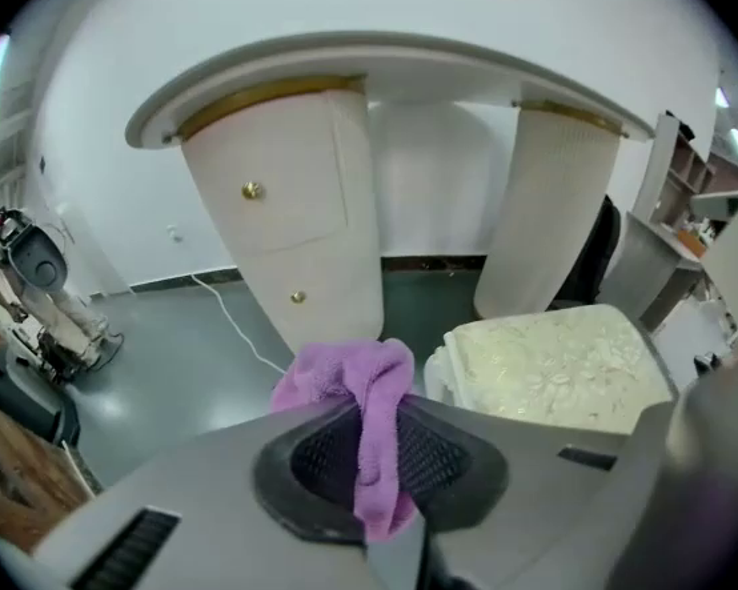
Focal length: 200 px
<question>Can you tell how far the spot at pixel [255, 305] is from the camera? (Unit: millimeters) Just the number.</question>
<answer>918</answer>
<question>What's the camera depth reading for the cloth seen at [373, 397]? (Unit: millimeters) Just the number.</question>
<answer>94</answer>
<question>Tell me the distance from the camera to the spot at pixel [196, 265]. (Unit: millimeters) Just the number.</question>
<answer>1036</answer>
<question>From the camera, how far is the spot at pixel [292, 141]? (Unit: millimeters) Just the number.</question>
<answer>231</answer>
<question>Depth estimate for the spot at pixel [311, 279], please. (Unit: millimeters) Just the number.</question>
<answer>397</answer>
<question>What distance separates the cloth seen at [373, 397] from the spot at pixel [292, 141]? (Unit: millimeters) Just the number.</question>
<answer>318</answer>
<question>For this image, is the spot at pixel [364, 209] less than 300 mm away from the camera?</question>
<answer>no</answer>
